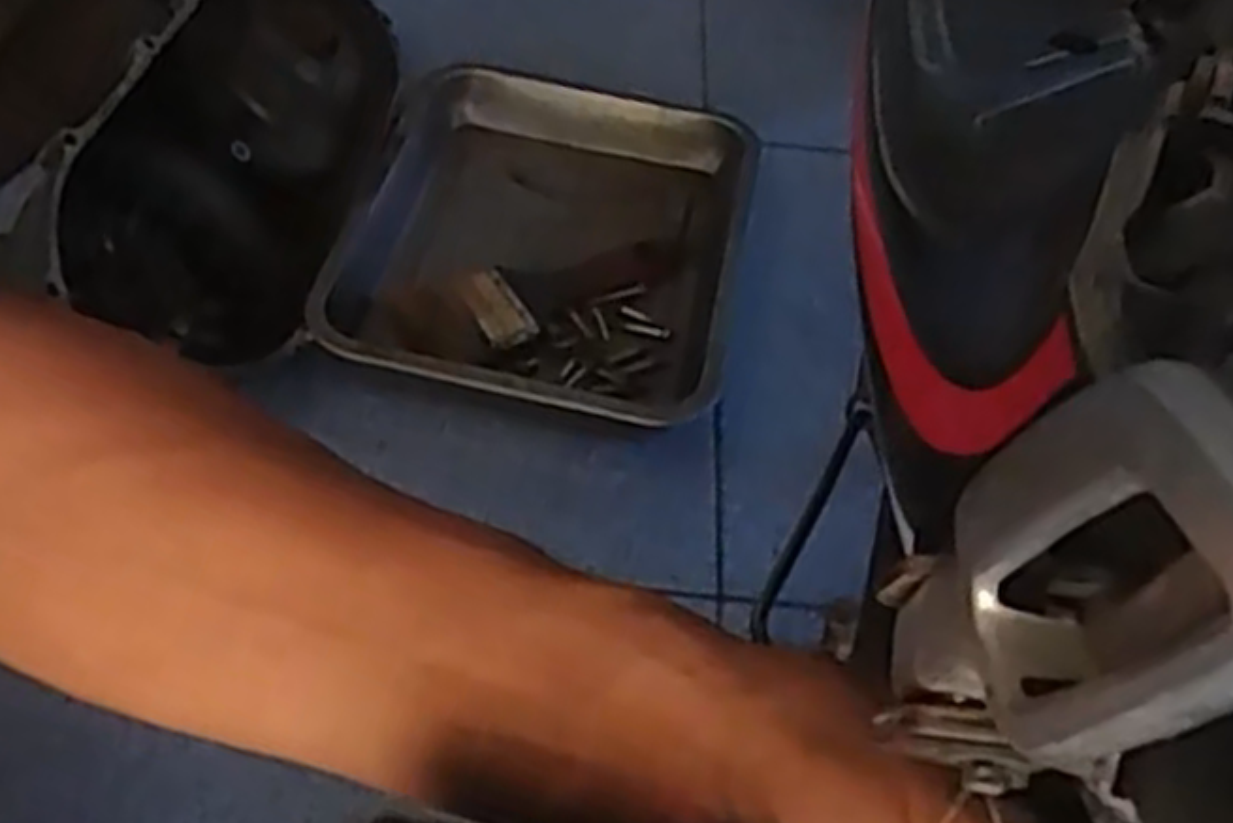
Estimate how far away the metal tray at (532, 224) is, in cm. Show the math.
Edges: (311, 291), (717, 374)
True size ≈ 27.3 cm
Apparent size = √((717 − 311)² + (374 − 291)²) = 414 px
Focal length ≈ 1290 px
Depth = focal length × true size / apparent size = 1290 × 27.3 / 414 = 85.1 cm
